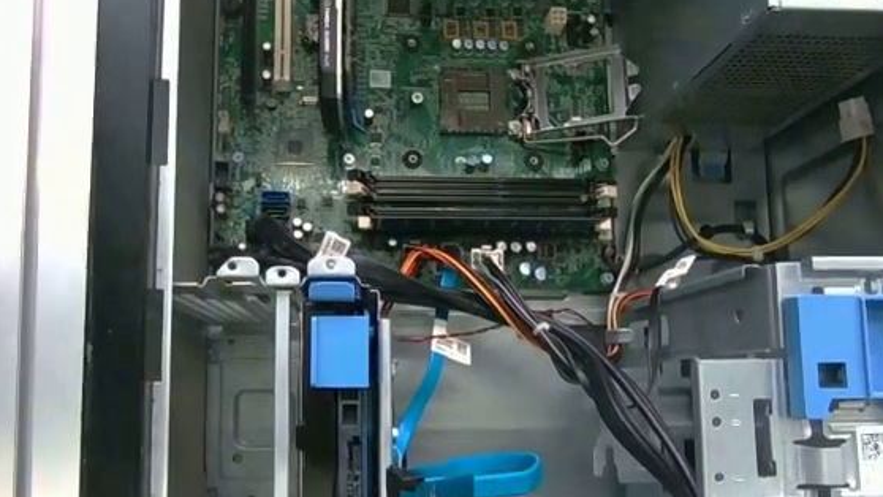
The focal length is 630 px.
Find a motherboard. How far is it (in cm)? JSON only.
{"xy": [420, 89], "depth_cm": 38.8}
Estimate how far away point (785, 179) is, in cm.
38.9
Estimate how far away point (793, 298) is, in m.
0.230
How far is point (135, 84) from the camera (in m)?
0.217
